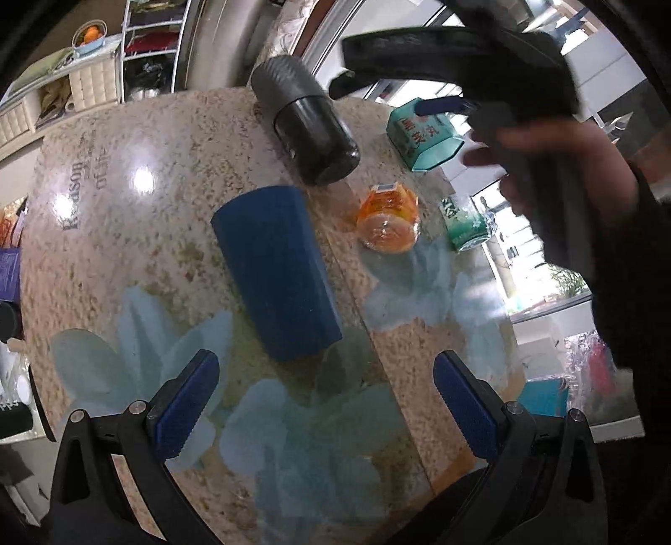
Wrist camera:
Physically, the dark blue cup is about eleven centimetres in length.
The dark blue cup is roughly six centimetres across.
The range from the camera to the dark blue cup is sixteen centimetres.
